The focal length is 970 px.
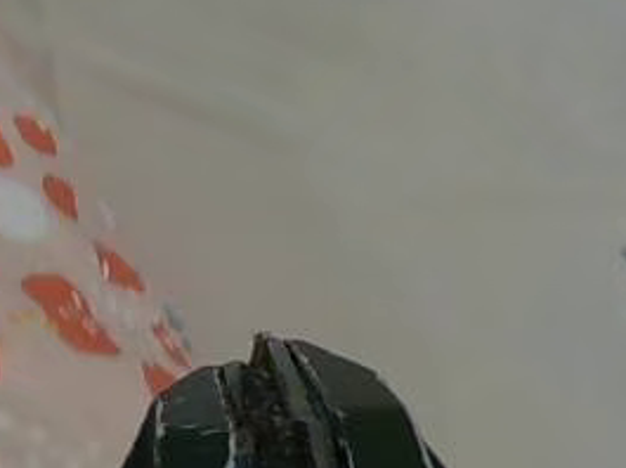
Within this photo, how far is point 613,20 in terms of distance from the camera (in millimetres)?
632

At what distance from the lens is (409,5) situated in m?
0.64

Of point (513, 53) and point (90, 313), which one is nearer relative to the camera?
point (90, 313)

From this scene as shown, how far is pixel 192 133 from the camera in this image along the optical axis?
569 millimetres

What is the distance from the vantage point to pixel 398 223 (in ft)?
1.75

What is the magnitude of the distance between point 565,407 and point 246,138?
0.763 ft

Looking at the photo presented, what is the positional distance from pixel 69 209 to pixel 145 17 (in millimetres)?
277

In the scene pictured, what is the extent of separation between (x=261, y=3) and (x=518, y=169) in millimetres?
206

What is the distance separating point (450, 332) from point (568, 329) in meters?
0.06

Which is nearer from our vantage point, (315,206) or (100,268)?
(100,268)

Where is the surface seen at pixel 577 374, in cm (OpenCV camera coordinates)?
(12.4, 6.8, 47.7)

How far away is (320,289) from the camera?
50.4 cm

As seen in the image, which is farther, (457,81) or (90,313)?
(457,81)

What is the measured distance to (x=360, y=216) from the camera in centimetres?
53.5

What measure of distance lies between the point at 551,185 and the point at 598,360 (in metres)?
0.11

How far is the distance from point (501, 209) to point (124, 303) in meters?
0.25

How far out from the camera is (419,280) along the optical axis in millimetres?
509

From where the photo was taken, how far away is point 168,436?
0.248 feet

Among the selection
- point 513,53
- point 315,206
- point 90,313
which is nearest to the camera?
point 90,313

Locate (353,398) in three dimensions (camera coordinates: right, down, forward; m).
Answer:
(0.003, 0.014, 0.082)

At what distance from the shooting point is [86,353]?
12.82 inches

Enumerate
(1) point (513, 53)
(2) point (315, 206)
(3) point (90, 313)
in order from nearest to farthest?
(3) point (90, 313) < (2) point (315, 206) < (1) point (513, 53)

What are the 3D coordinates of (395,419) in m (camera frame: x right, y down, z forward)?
(0.007, 0.015, 0.080)
